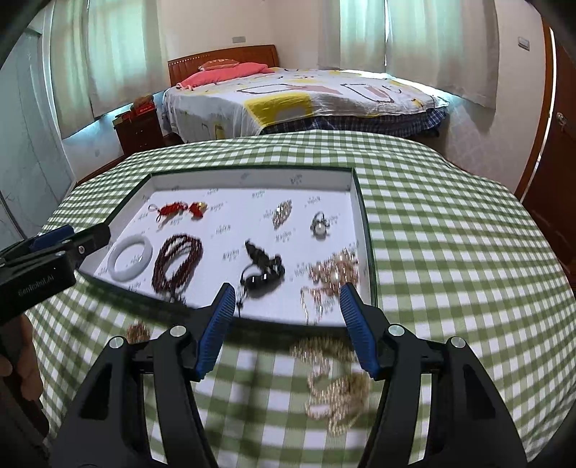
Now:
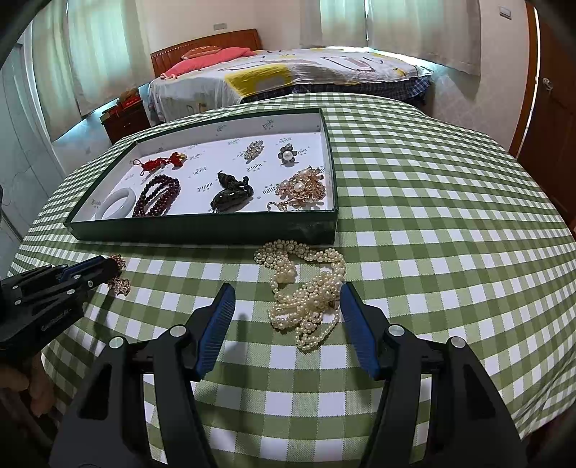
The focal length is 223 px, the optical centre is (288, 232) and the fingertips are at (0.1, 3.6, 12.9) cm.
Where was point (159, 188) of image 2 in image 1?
[179, 245]
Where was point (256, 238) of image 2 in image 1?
[291, 330]
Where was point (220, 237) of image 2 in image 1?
[253, 325]
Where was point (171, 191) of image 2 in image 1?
[193, 255]
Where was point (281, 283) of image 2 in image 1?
[316, 380]
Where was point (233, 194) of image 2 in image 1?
[265, 278]
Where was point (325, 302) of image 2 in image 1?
[355, 400]
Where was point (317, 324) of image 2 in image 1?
[345, 414]
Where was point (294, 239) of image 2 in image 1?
[329, 335]
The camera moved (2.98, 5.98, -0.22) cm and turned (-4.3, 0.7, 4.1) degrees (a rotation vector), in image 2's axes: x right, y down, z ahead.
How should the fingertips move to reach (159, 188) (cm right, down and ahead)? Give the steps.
Match in image 1: (179, 245)
Lens distortion: too large to triangulate
Depth ≈ 22.9 cm
Right of the camera ≈ -15.3 cm
Down from the camera ≈ -5.2 cm
From the fingertips = (right, down, depth) − fingertips = (-15.3, -5.2, 22.9) − (0.1, 3.6, 12.9) = (-15.4, -8.8, 10.0) cm
Between the fingers? no
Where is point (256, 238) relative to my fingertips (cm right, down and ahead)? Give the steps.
Match in image 1: (291, 330)
Lens distortion: too large to triangulate
Depth ≈ 16.1 cm
Right of the camera = (x − centre x) × depth / focal length = (256 − 288) × 16.1 / 223 = -2.3 cm
Down from the camera = (y − centre y) × depth / focal length = (238 − 232) × 16.1 / 223 = 0.4 cm
From the fingertips = (right, down, depth) − fingertips = (-2.3, 0.4, 16.1) − (0.1, 3.6, 12.9) = (-2.4, -3.2, 3.2) cm
Between the fingers? no
